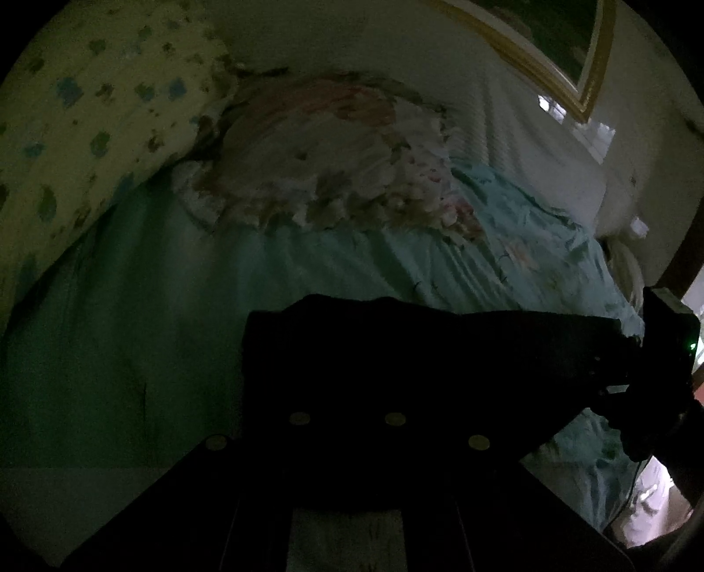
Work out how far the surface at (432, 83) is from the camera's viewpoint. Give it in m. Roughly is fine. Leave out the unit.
0.36

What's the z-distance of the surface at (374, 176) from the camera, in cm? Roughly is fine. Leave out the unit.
33

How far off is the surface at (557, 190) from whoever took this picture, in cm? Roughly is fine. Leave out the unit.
58

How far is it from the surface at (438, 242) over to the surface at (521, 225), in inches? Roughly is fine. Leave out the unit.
14

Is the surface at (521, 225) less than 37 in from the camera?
yep

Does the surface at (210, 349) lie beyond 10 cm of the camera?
yep

